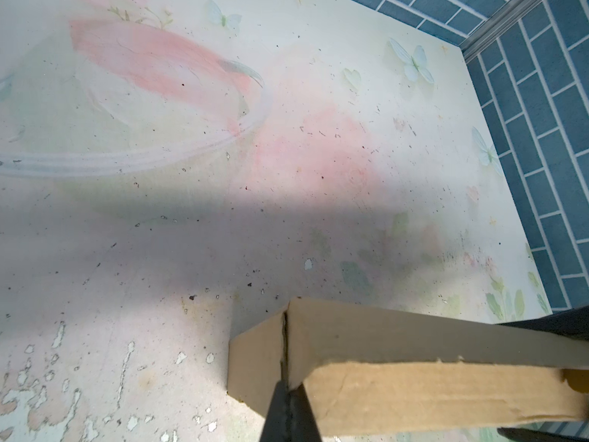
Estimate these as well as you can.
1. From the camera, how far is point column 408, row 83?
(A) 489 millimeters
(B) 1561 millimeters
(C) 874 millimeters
(A)
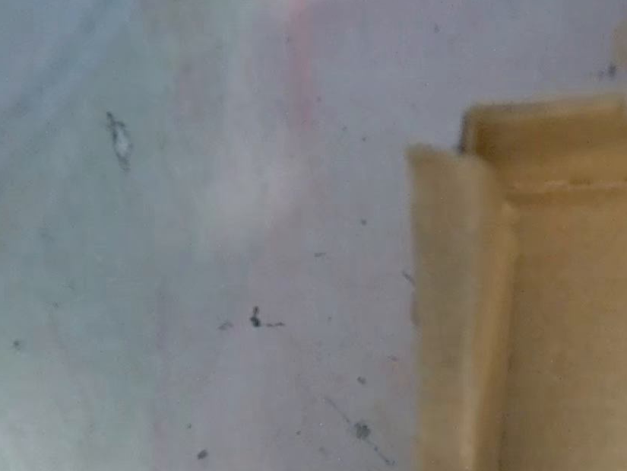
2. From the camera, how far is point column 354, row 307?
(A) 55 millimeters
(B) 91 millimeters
(B)
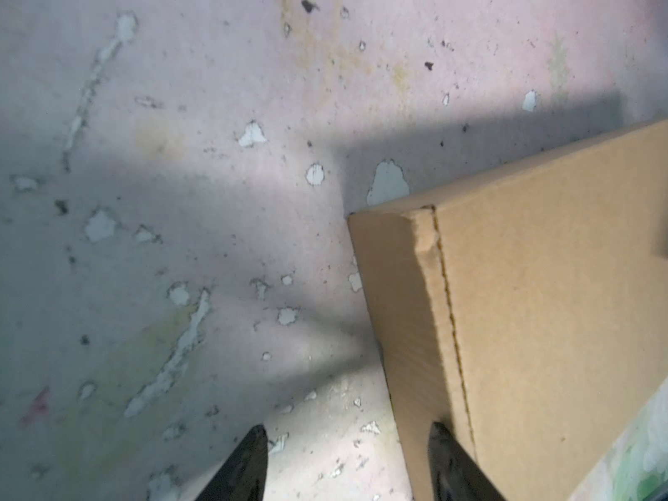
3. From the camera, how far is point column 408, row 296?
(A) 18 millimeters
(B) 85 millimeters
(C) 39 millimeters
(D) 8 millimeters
(B)
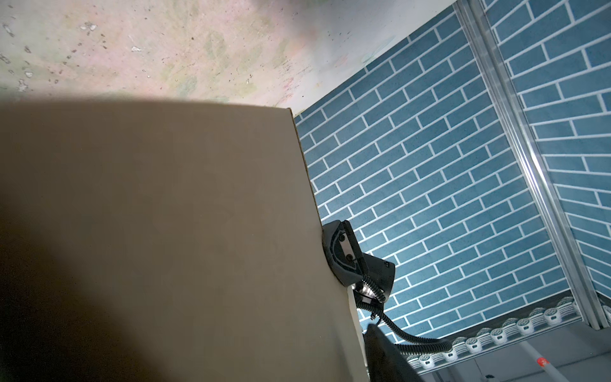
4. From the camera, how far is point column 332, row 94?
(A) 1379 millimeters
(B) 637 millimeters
(B)
